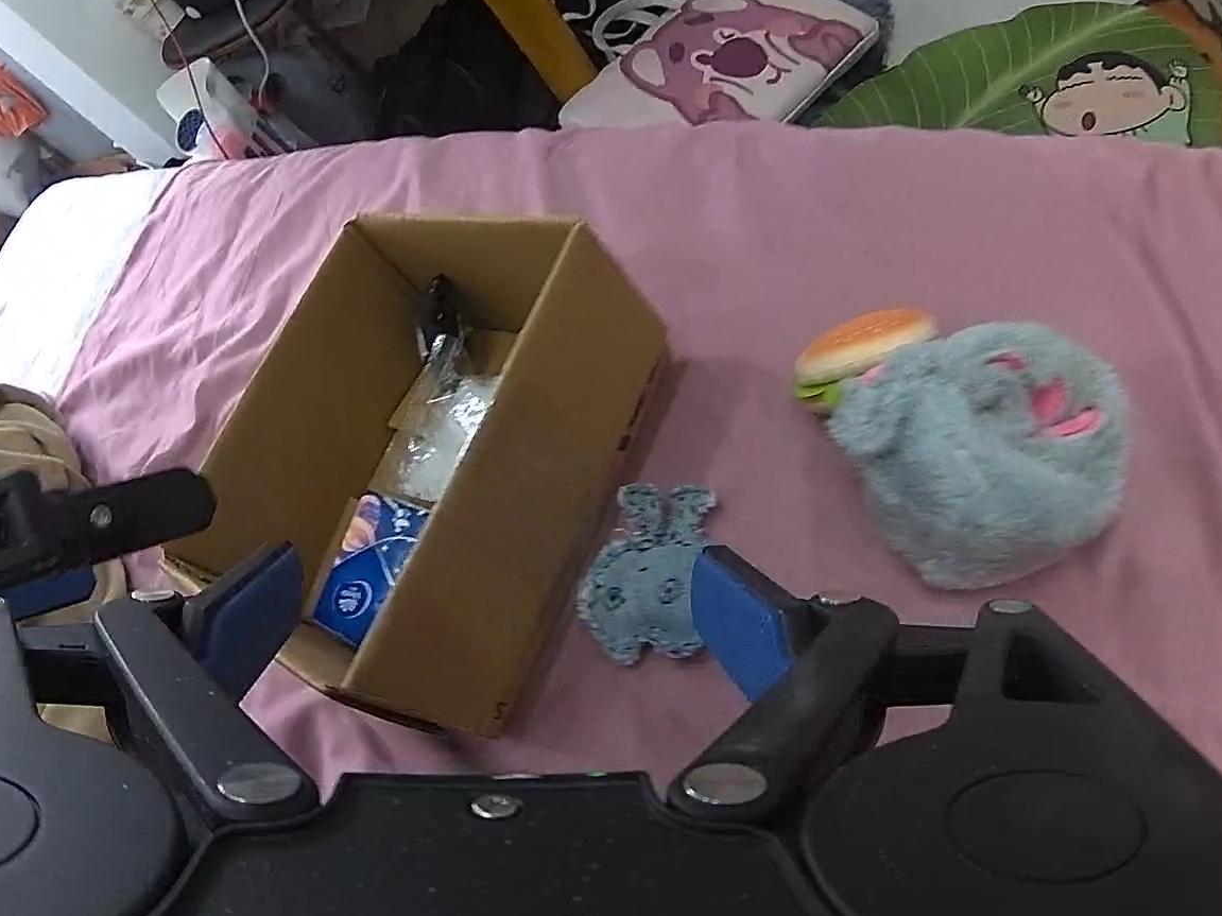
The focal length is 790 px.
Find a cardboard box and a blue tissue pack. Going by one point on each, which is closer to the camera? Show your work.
Cardboard box: pixel (450, 654), depth ≈ 26.7 cm
Blue tissue pack: pixel (385, 529), depth ≈ 35.7 cm
Comparison: 26.7 < 35.7
Closer: cardboard box
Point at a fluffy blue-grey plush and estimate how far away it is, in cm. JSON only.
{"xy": [987, 437], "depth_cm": 20.1}
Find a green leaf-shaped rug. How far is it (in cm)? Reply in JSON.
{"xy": [1064, 69], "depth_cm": 74.7}
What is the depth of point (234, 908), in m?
0.042
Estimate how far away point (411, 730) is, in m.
0.319
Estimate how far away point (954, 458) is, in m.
0.203
